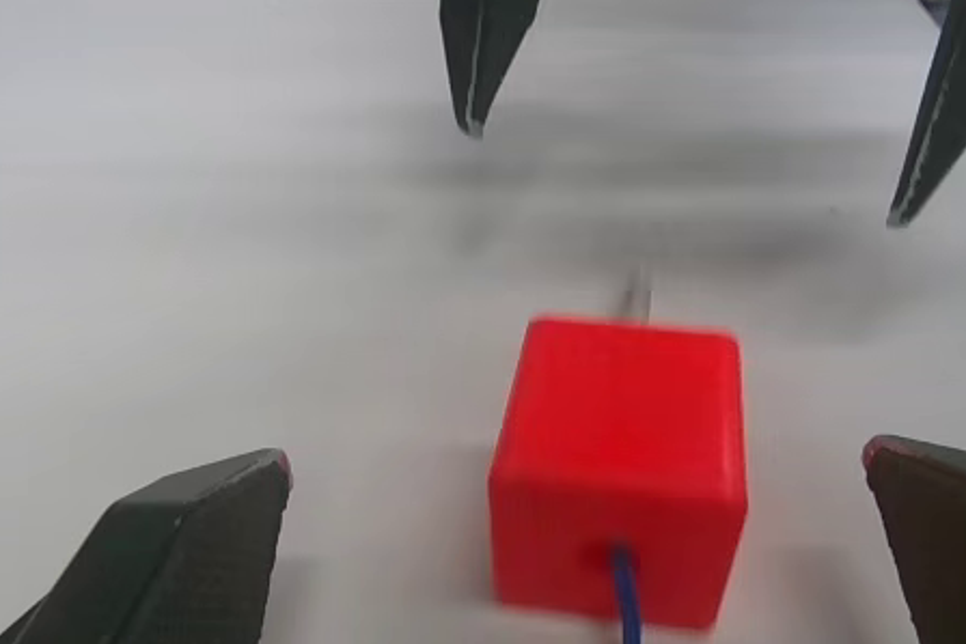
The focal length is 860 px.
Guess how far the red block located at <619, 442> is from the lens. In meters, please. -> 0.10
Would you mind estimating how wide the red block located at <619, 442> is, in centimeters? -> 3
